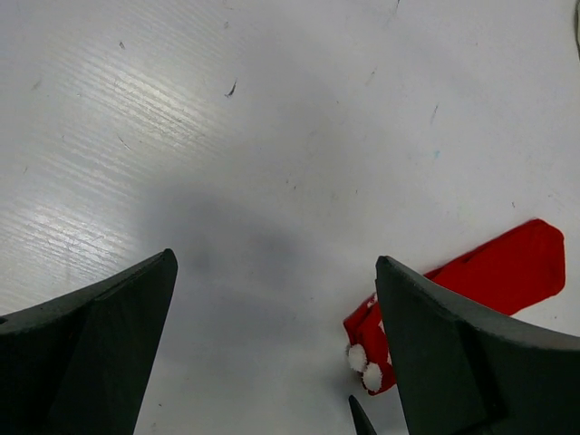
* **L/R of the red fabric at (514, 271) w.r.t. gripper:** right
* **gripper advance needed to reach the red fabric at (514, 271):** 9.8 centimetres
